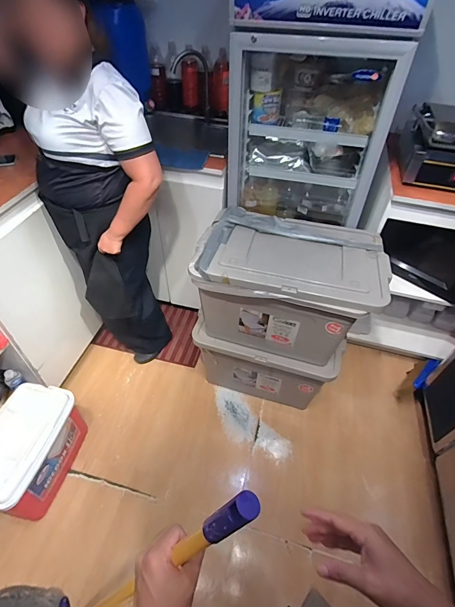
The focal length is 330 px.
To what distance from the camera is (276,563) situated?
119.6cm

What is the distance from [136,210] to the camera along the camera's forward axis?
41.65 inches

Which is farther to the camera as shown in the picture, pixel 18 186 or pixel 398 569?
pixel 18 186

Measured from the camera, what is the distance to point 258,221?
1307 mm

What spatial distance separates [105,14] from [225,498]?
194.9 centimetres

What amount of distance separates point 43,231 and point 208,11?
1136 millimetres

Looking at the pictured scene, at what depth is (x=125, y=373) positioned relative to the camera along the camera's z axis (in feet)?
5.50

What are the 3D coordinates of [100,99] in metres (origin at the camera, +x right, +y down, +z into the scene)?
(-0.343, -0.552, 0.893)

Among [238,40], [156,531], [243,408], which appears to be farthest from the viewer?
[243,408]

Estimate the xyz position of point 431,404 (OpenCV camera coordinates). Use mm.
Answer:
(875, 434, 1416)

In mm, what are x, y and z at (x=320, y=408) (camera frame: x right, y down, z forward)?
(446, 505, 1589)

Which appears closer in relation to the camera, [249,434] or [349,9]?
[349,9]

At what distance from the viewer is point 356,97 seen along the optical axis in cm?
117.6

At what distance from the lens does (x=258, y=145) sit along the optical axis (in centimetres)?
130.9

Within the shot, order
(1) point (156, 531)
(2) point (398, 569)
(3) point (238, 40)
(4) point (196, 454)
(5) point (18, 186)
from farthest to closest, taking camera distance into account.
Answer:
(4) point (196, 454) > (1) point (156, 531) > (5) point (18, 186) > (3) point (238, 40) > (2) point (398, 569)

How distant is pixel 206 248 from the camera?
45.74 inches

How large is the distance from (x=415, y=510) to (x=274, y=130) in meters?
1.67

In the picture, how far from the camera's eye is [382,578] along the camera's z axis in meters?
0.37

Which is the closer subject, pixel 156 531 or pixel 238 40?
pixel 238 40

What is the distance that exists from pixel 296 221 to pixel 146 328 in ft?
2.85

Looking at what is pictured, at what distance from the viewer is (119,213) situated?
1052mm

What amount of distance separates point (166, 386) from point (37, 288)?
0.74 meters

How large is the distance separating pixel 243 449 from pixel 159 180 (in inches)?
44.79
